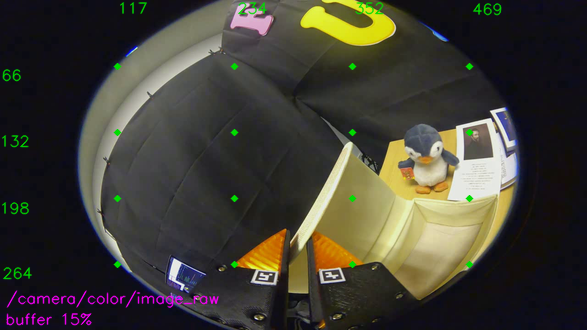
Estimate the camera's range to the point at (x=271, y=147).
Approximately 80.4 cm
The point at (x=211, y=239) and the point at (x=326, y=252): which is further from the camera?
The point at (x=211, y=239)
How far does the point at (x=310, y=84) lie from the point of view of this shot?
Approximately 71.9 cm
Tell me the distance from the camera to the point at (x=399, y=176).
Approximately 50.7 cm
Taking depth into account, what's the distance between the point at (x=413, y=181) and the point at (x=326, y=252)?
Approximately 51.7 cm
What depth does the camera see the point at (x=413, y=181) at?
Approximately 42.6 cm
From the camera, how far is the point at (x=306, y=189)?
Approximately 86.8 cm
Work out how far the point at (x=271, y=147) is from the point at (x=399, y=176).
Approximately 65.0 cm
